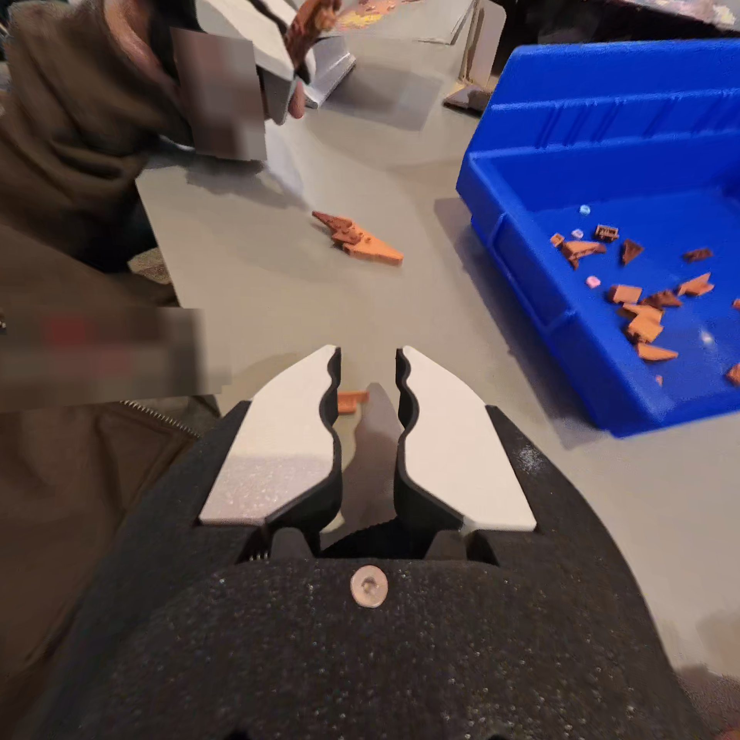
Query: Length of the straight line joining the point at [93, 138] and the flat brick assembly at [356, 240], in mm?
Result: 227
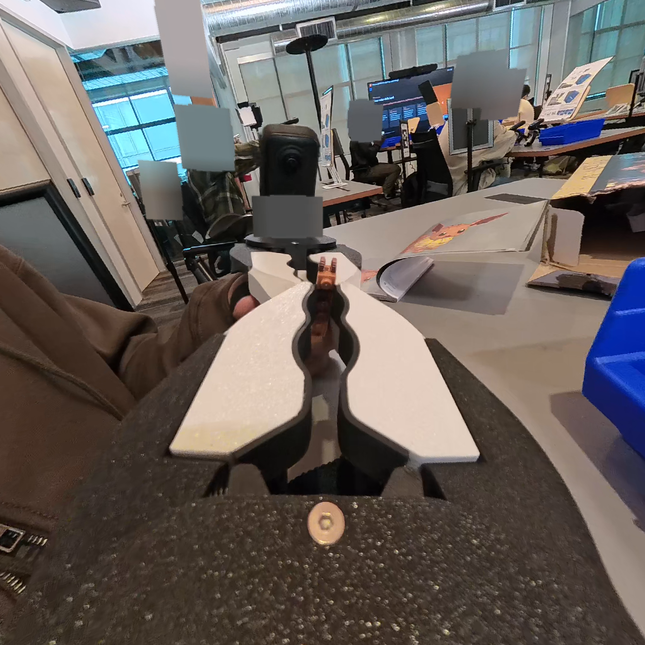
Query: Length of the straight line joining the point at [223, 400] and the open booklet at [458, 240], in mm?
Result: 306
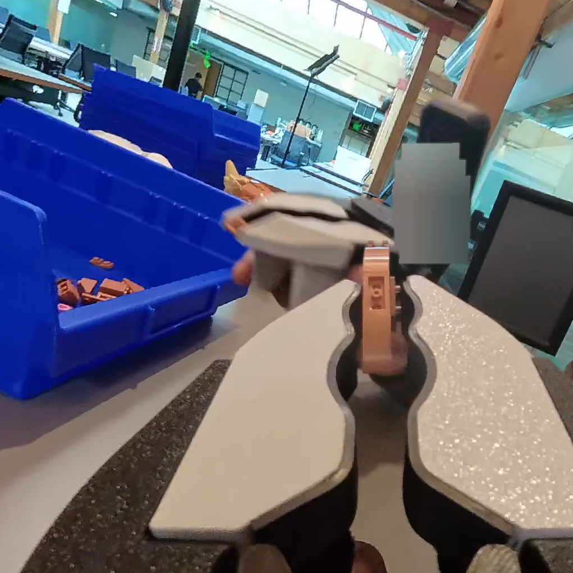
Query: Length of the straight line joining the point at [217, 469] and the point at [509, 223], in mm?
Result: 979
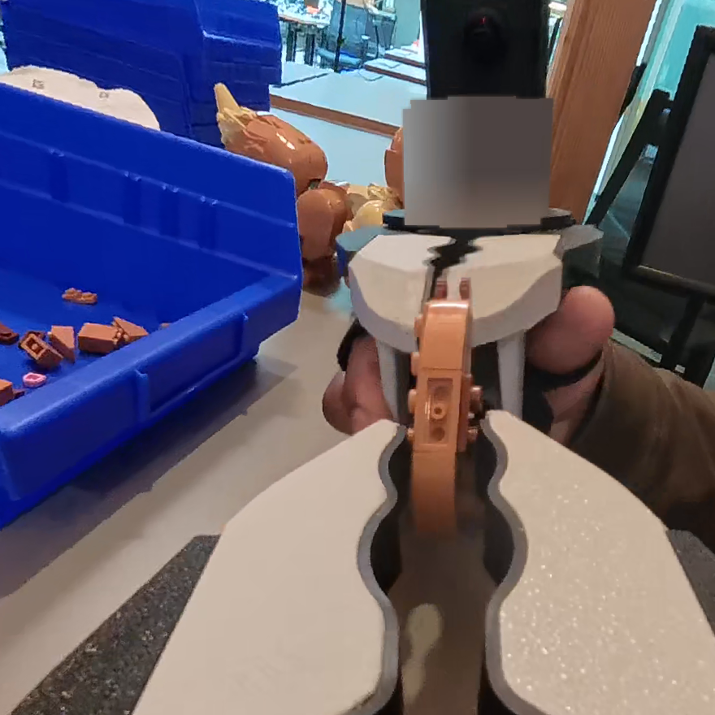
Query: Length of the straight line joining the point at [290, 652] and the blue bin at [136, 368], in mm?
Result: 206
